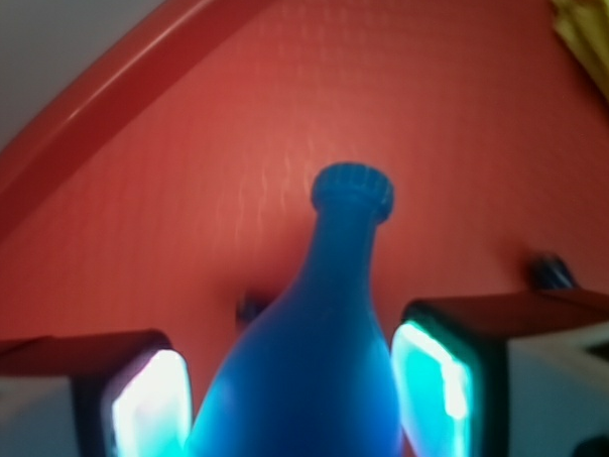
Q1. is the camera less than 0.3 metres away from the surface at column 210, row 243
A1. Yep.

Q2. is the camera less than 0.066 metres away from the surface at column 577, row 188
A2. Nope.

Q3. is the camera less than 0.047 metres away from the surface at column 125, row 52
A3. Nope.

